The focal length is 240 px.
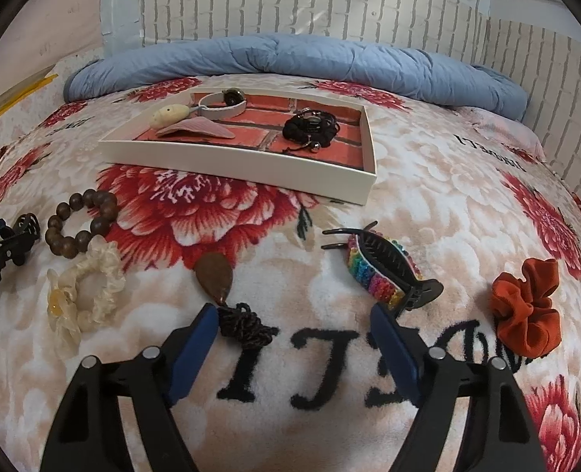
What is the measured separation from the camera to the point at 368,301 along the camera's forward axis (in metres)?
0.146

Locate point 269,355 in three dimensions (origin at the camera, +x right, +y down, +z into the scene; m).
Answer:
(-0.012, 0.065, 0.118)

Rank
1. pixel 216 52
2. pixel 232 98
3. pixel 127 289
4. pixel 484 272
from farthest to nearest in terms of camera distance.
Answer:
pixel 216 52
pixel 232 98
pixel 484 272
pixel 127 289

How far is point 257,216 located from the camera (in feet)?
0.641

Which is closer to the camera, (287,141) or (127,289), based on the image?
(127,289)

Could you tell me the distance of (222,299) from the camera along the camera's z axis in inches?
5.40

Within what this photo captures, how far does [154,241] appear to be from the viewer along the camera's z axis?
16.5cm

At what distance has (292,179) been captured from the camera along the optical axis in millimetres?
209

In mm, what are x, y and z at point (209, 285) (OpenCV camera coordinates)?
(-51, 31, 143)

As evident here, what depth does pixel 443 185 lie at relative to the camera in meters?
0.245

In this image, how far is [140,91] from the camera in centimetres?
55.3

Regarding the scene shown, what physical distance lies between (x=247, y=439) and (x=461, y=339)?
144 millimetres

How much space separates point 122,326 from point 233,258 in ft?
0.301

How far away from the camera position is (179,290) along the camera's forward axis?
140mm

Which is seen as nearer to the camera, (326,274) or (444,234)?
(326,274)

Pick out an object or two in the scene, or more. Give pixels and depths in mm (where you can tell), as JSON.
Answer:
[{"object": "white tray", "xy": [238, 166], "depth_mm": 211}, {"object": "rainbow hair clip", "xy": [381, 272], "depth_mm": 141}, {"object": "bracelet", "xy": [81, 222]}, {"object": "orange scrunchie", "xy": [529, 310]}, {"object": "rolled blue quilt", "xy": [292, 64], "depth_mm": 610}, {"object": "brown teardrop pendant", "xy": [214, 276], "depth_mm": 148}]

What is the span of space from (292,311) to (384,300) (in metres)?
0.058

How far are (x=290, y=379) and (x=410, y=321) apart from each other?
0.084 meters
